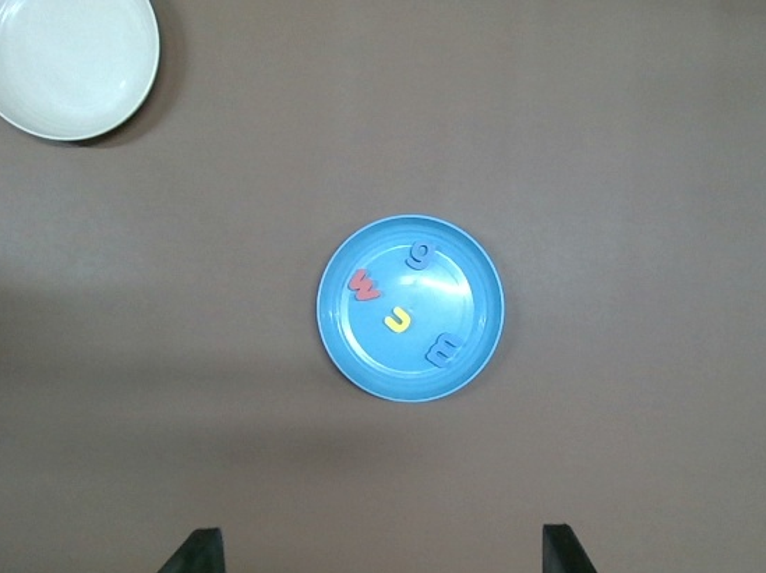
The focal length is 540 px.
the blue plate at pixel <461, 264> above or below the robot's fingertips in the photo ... above
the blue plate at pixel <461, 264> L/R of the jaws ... right
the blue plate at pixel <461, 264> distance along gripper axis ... 43.1 cm
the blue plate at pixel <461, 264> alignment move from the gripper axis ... 5.9 cm right / 8.9 cm up
